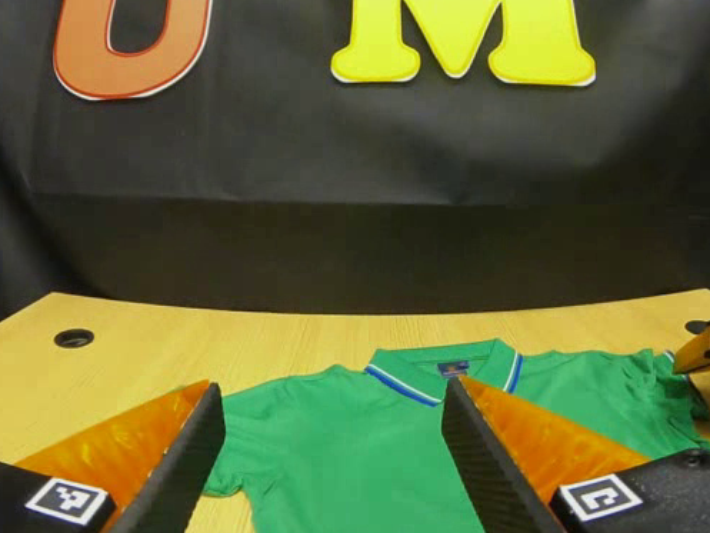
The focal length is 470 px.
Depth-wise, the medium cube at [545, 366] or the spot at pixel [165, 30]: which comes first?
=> no medium cube in view
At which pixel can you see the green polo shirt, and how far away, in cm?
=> [360, 493], 27.8 centimeters
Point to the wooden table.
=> [3, 393]
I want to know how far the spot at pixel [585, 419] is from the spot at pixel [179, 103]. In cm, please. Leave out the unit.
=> 59.3
